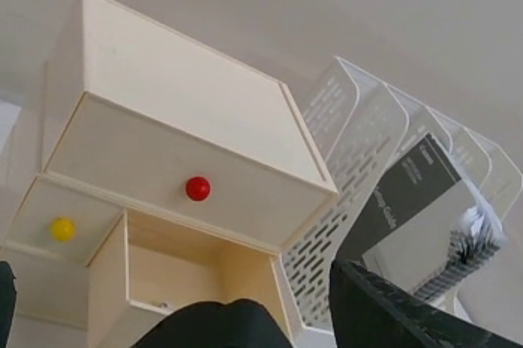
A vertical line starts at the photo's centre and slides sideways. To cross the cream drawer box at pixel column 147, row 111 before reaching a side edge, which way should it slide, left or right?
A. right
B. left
B
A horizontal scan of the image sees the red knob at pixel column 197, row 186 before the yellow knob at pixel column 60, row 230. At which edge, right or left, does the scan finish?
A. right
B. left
B
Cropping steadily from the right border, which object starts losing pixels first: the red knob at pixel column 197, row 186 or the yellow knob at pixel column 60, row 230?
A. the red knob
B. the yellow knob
A
